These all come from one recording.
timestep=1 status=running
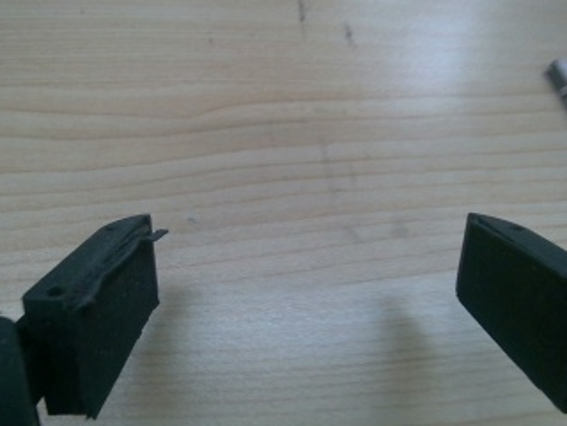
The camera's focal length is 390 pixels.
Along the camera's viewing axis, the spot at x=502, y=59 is 18 centimeters out.
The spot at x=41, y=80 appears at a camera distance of 15 centimeters.
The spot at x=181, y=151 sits 14 centimeters from the camera.
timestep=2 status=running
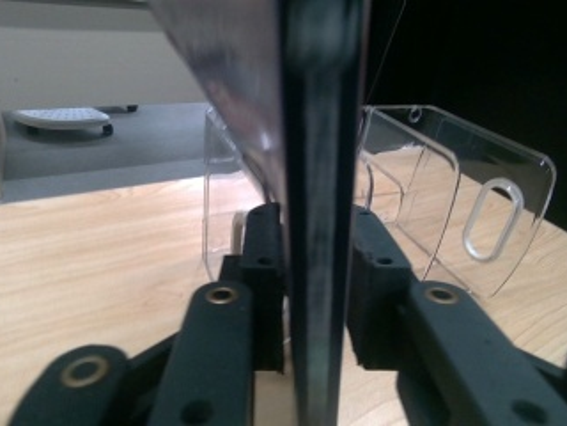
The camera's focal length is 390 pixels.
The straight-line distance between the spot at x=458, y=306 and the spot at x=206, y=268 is 30 centimeters.
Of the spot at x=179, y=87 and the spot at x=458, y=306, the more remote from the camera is the spot at x=179, y=87.
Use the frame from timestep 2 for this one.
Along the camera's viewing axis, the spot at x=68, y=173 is 155 centimeters out.
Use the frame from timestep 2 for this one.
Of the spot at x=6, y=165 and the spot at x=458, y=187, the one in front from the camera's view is the spot at x=458, y=187.
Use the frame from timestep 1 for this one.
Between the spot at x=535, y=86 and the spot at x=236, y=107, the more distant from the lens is the spot at x=535, y=86.
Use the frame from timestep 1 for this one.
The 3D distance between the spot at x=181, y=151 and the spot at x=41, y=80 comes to 7 centimeters.
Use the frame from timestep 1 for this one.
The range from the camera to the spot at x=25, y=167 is 13 centimeters.
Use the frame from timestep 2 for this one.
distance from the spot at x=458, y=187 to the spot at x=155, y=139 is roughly 178 centimeters
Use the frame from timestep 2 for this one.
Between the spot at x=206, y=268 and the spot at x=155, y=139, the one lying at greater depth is the spot at x=155, y=139.
